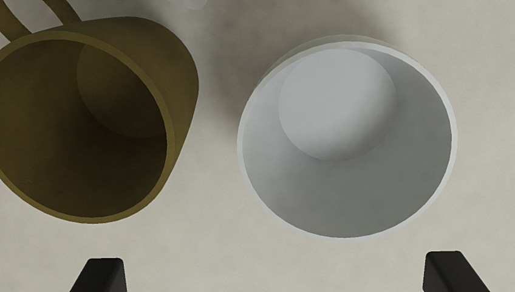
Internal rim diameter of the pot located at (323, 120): 0.10 metres
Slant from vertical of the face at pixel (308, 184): 16 deg
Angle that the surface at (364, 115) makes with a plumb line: 90 deg
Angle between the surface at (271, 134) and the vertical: 21 deg
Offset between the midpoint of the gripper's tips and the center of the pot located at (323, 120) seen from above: 0.03 metres
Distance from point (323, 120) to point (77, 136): 0.15 metres
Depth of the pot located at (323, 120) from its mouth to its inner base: 0.07 metres
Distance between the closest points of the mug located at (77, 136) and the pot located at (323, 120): 0.03 metres
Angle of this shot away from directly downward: 24 deg
